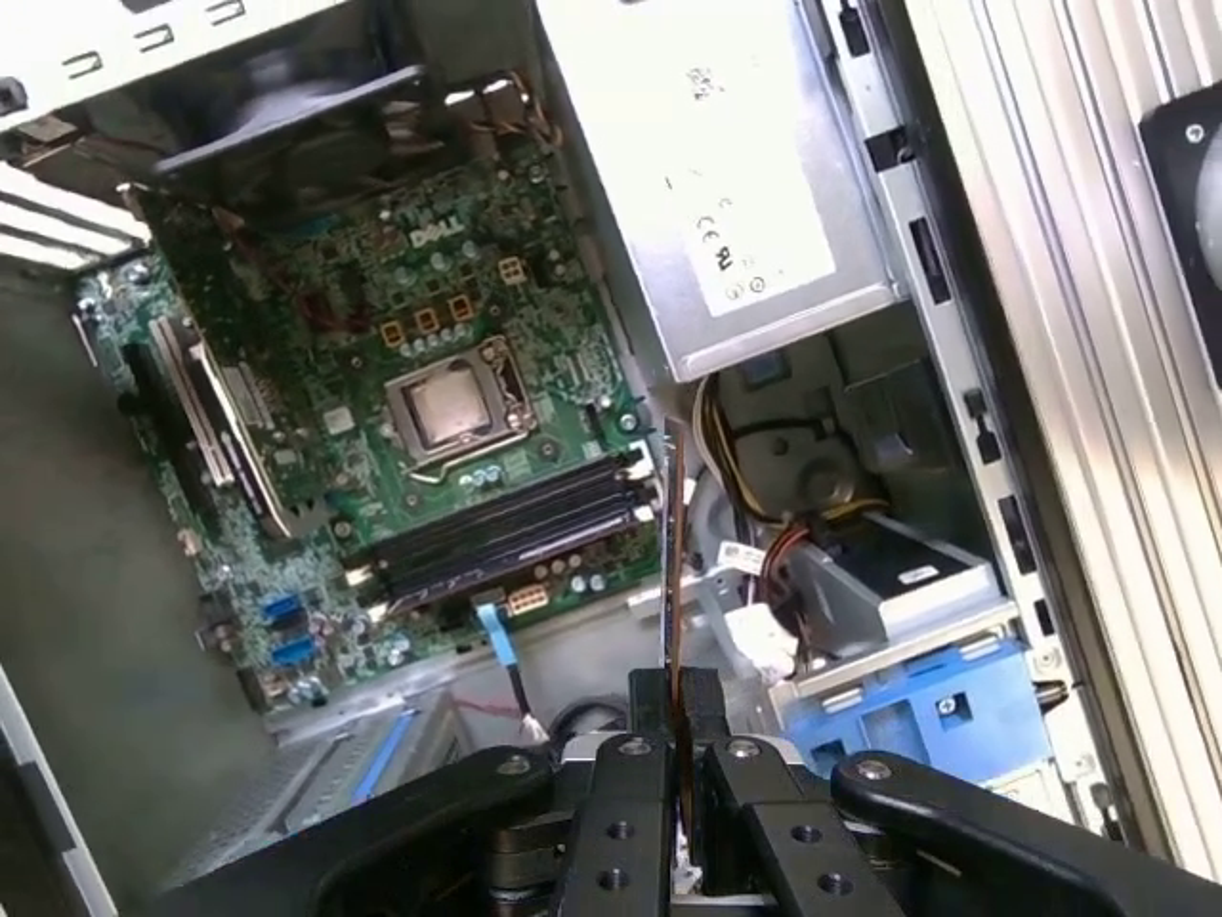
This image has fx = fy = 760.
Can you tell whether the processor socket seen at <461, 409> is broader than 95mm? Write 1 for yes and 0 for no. 0
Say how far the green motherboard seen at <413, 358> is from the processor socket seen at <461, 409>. 36mm
